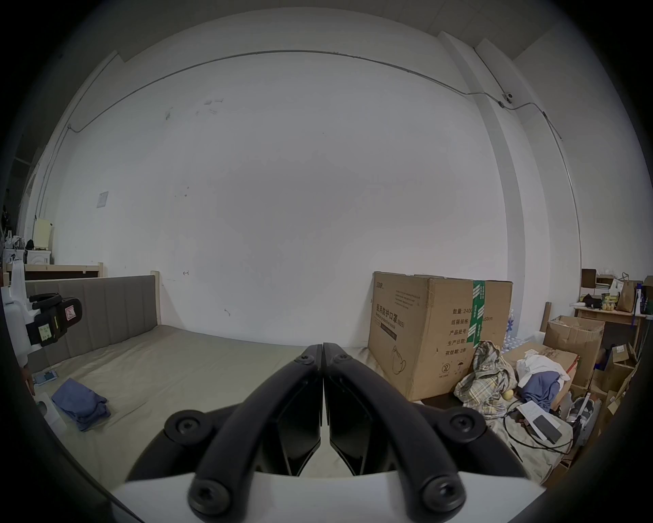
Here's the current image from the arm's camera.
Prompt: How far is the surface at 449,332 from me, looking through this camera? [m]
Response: 0.599 m.

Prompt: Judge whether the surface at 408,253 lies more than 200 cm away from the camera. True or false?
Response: False.

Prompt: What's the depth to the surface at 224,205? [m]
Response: 1.130 m.

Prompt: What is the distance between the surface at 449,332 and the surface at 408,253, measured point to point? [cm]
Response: 71.3 cm.

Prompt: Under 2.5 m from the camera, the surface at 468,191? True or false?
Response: True.

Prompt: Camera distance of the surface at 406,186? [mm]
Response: 1232 mm.

